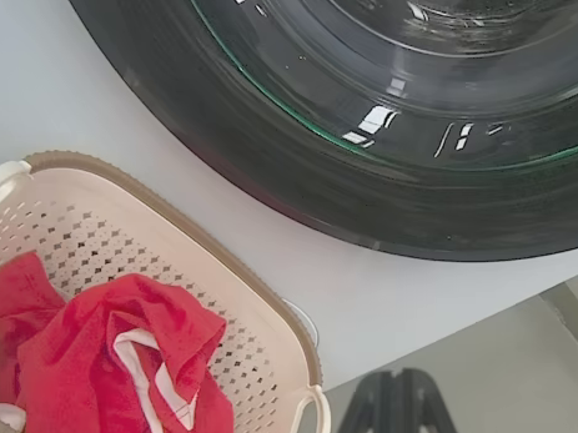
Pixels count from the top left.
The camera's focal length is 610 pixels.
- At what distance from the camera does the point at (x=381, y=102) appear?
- The point at (x=381, y=102) sits about 18.9 in away.
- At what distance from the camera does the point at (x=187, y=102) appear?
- The point at (x=187, y=102) sits about 17.7 in away.
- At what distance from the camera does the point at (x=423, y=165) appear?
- The point at (x=423, y=165) sits about 18.5 in away.
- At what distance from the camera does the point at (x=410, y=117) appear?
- The point at (x=410, y=117) sits about 18.7 in away.
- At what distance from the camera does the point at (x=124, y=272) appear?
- The point at (x=124, y=272) sits about 22.1 in away.
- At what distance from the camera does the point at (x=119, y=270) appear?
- The point at (x=119, y=270) sits about 22.1 in away.
